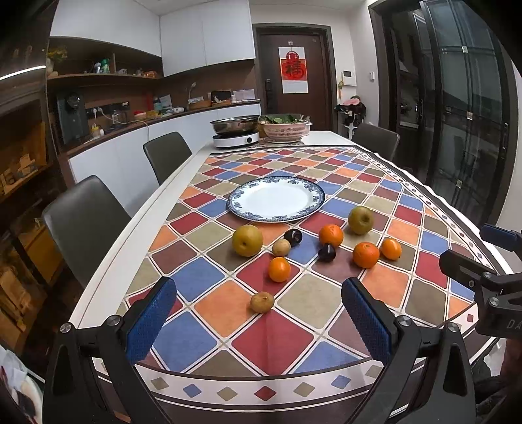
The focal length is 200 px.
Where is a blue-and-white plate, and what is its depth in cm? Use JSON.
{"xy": [267, 199], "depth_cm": 46.3}
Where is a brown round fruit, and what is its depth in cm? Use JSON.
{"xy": [261, 302], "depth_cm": 21.7}
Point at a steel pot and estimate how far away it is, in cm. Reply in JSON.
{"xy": [238, 125], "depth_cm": 89.8}
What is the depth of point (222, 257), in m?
0.317
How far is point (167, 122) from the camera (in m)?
1.594
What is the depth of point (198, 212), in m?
0.452
